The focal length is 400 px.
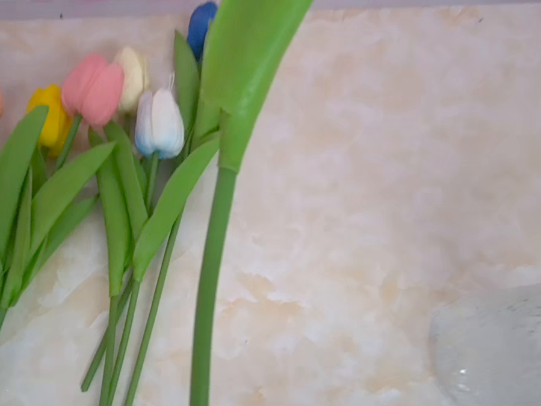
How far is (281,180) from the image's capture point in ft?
1.06

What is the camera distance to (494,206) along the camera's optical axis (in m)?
0.36

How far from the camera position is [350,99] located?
36.7 centimetres

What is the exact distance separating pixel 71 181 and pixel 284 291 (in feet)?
0.53

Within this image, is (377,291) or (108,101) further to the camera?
(377,291)

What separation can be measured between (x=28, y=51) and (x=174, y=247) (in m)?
0.19

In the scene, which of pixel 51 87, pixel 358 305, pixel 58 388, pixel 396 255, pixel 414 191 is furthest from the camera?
pixel 414 191

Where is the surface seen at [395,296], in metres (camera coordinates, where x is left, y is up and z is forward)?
(-0.088, -0.066, 0.315)

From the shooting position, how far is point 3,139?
0.27 m

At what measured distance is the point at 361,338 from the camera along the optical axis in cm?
29.7

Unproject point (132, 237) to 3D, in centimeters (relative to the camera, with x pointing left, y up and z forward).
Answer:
(9.3, -2.1, 25.7)

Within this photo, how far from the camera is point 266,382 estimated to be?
26.7 centimetres

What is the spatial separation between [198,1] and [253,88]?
1.052 feet

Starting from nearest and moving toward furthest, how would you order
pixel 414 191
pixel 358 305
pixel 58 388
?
pixel 58 388 → pixel 358 305 → pixel 414 191

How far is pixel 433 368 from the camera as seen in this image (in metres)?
0.30

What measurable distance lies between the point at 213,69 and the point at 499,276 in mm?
317

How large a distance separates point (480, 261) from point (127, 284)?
26.8cm

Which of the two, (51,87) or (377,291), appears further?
(377,291)

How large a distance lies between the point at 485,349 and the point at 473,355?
0.044 ft

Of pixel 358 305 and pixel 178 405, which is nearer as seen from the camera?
pixel 178 405

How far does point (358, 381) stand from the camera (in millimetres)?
285

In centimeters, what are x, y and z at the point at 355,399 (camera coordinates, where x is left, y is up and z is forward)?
(-5.6, -12.5, 28.0)

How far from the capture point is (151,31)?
33.7cm
